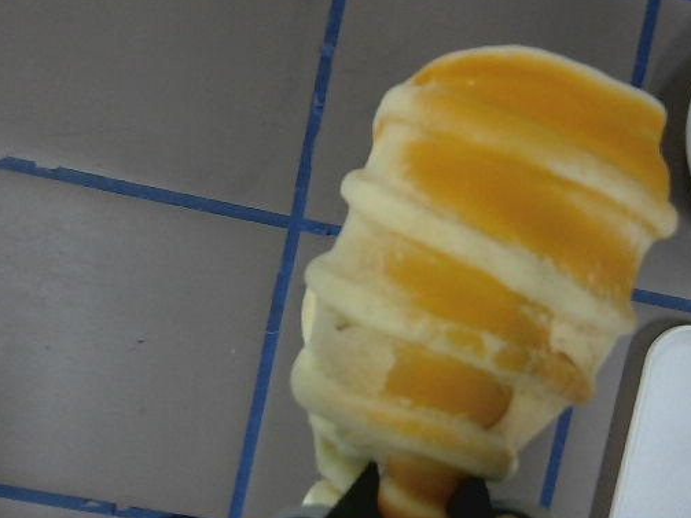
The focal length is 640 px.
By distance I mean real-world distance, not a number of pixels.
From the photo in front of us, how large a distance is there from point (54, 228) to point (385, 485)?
410 millimetres

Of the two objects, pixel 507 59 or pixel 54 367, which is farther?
pixel 54 367

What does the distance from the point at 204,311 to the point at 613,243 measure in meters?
0.398

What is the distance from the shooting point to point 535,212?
0.116 metres

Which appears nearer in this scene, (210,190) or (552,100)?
(552,100)

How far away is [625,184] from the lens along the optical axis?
0.117 metres

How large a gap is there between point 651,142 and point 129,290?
1.378 ft

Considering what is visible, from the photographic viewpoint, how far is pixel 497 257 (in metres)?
0.114

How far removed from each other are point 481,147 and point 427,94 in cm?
1.6

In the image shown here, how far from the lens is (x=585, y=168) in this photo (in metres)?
0.116

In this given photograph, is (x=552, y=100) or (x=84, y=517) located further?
(x=84, y=517)

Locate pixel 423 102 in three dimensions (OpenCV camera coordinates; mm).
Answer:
(15, -31, 124)

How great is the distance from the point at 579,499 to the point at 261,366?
0.274 m

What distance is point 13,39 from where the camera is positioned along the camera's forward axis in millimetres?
457

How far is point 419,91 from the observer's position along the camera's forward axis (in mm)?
126

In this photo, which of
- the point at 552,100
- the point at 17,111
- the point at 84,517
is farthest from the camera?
the point at 84,517

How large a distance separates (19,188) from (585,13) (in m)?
0.439

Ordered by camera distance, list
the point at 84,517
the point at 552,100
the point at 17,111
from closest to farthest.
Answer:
the point at 552,100, the point at 17,111, the point at 84,517

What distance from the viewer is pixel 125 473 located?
1.611ft

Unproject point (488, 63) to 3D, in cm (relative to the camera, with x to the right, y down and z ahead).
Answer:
(2.8, -3.9, 12.4)

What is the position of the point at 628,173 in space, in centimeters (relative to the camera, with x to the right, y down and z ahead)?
(5.3, -1.6, 11.8)

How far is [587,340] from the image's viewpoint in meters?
0.120

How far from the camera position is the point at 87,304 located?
1.568ft
